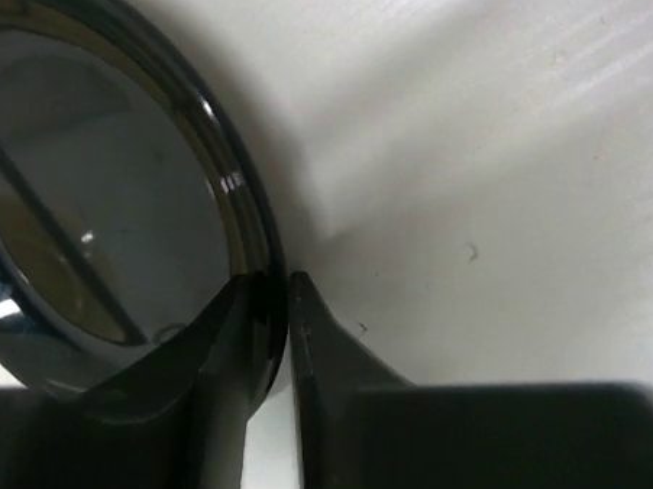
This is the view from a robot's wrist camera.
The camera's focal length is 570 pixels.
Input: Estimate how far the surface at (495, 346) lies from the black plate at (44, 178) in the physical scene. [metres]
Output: 0.136
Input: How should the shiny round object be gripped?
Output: Grip it gently and firmly by its rim, since its smooth surface could slip.
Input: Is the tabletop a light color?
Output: Yes, the surface is whitish.
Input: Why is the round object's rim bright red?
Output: It isn't red; the rim is dark.
